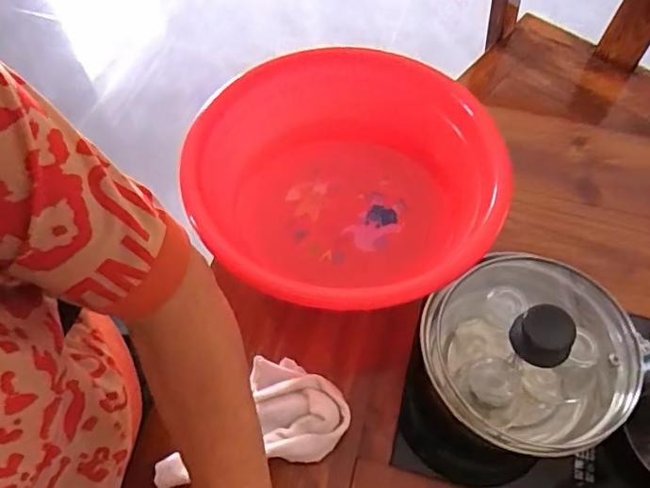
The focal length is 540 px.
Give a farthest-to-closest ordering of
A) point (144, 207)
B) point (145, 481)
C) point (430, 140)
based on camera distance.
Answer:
point (430, 140) > point (145, 481) > point (144, 207)

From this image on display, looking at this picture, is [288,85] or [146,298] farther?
[288,85]

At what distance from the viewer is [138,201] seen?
0.912ft

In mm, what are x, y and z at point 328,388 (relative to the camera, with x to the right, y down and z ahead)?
(3, 125, 468)

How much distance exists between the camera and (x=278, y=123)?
25.52 inches

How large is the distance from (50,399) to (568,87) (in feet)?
4.00

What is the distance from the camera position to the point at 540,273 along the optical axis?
1.517 feet

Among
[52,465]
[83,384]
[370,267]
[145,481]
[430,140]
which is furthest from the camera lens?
[430,140]

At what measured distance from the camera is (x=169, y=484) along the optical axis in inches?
17.38

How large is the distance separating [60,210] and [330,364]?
0.38 metres

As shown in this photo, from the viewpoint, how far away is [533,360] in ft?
1.32

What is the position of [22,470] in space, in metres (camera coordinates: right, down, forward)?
(-0.164, 0.122, 0.293)

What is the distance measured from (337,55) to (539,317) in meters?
0.35

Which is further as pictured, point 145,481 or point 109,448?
point 145,481

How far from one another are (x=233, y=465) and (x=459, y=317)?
0.845 ft

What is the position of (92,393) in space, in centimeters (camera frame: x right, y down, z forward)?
(-16.2, 10.4, 37.8)

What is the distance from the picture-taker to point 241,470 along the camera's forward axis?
0.32 meters

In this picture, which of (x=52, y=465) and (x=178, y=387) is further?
(x=52, y=465)

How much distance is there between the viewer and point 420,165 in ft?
2.01

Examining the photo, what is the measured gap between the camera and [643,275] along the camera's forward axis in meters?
0.56

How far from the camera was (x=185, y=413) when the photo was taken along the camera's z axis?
0.31 m

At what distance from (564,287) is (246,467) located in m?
0.30

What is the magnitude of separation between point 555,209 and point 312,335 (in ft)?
1.00
